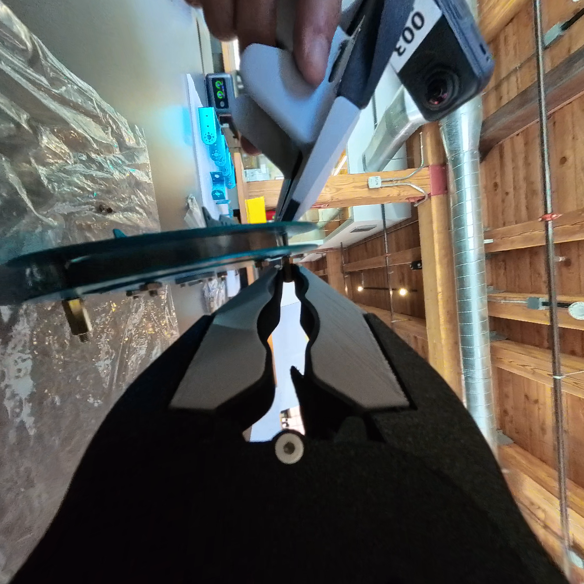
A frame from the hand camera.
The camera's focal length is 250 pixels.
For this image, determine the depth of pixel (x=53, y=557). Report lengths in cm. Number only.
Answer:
4.1
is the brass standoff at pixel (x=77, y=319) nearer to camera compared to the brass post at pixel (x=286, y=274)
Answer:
Yes.
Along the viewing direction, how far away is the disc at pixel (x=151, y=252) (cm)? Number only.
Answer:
6.4
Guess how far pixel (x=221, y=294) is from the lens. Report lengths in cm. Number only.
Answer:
43.3
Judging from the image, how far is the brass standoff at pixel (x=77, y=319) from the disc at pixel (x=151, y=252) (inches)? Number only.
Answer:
2.1
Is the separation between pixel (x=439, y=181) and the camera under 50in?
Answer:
No.
